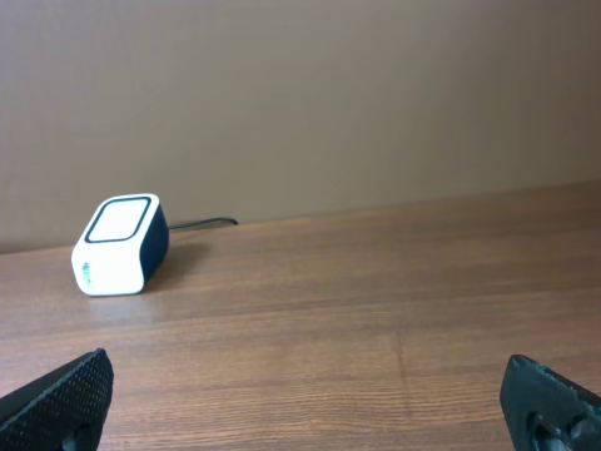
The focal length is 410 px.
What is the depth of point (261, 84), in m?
0.559
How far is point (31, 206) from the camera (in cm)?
63.9
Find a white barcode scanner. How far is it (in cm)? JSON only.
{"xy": [123, 244], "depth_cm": 48.1}
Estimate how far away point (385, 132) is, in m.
0.586
